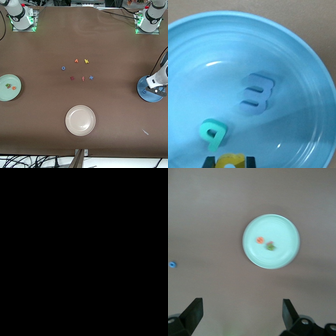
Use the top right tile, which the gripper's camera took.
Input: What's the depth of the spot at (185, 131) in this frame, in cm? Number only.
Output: 18.5
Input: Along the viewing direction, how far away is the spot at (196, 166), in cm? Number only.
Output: 19.3
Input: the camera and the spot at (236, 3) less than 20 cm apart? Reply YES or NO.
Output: YES
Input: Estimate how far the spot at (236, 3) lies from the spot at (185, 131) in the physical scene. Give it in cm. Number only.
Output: 13.1
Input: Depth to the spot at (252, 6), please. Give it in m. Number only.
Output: 0.167
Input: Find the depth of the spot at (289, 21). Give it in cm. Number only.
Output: 16.9
